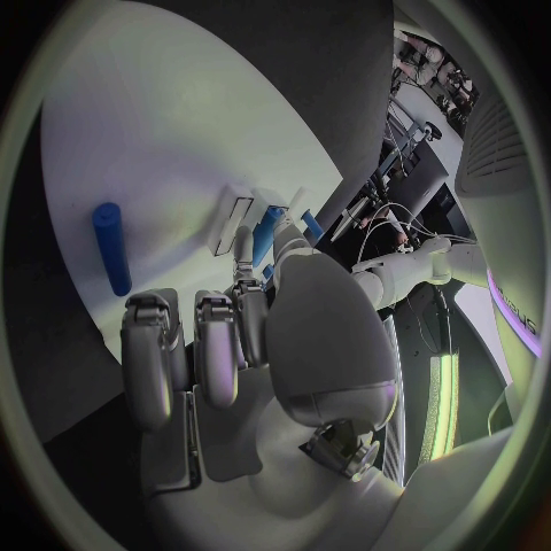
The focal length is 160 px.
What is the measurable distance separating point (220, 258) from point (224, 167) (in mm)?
95

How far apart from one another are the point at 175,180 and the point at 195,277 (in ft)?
0.33

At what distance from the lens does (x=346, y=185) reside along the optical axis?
361 mm

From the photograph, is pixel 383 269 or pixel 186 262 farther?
pixel 383 269

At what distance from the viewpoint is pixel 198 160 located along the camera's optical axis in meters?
0.08

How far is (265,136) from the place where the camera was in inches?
3.80

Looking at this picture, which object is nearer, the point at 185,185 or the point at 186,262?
the point at 185,185

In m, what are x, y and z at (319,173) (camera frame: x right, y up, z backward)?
(0.069, 0.115, -0.195)

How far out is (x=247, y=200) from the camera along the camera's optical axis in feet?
0.38

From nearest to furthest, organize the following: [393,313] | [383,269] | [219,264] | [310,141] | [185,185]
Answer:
[185,185] → [310,141] → [219,264] → [383,269] → [393,313]

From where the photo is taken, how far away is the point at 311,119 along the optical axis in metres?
0.11

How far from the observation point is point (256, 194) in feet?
0.41

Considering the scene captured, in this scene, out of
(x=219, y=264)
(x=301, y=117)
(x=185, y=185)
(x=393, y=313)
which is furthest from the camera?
(x=393, y=313)

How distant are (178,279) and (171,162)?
97mm

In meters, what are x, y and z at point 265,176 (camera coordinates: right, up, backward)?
(-0.005, 0.071, -0.128)

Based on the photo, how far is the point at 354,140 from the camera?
7.97 inches

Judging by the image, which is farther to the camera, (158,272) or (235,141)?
(158,272)

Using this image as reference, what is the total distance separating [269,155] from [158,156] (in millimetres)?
84

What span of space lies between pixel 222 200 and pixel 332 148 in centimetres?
16.7

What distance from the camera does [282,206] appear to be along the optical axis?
14.8 cm

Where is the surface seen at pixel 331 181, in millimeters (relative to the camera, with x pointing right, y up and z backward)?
(109, 136, -250)

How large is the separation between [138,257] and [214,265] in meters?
0.09

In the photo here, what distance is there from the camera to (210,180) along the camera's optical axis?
0.304ft
